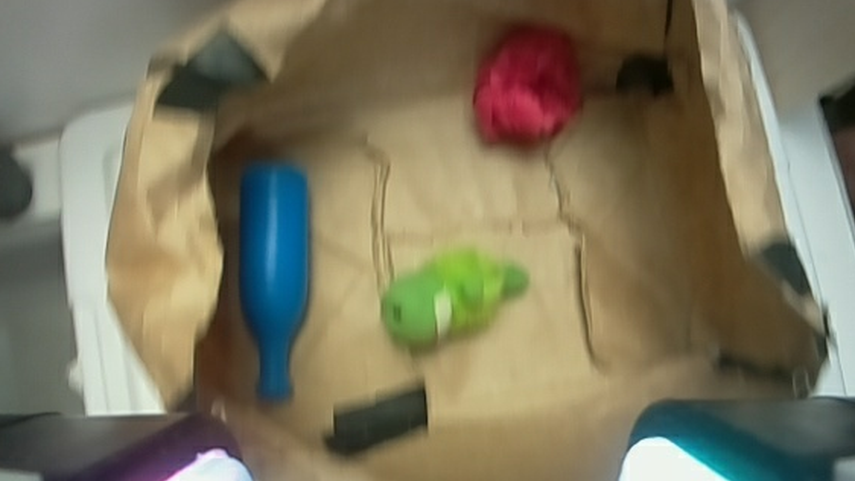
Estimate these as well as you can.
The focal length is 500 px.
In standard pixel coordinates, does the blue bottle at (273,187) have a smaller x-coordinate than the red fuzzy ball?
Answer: Yes
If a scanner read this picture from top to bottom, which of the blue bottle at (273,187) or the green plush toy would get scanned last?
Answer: The green plush toy
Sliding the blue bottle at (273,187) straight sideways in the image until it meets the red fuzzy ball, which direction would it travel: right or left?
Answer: Right
